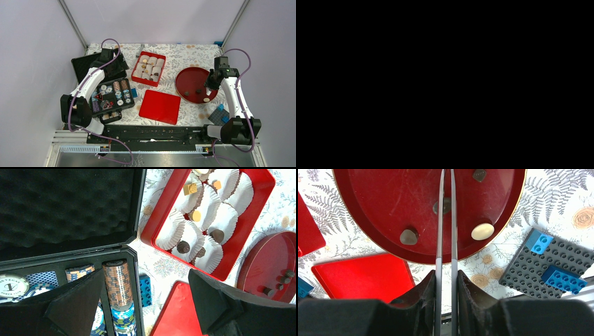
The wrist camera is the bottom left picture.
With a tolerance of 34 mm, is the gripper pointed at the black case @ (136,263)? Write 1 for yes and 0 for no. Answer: 0
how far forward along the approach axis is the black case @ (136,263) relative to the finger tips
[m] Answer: 0.07 m
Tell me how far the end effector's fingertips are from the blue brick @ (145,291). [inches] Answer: 7 in
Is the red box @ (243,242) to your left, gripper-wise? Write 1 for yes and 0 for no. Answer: 0
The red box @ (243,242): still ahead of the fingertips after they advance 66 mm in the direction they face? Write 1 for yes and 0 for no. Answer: 1
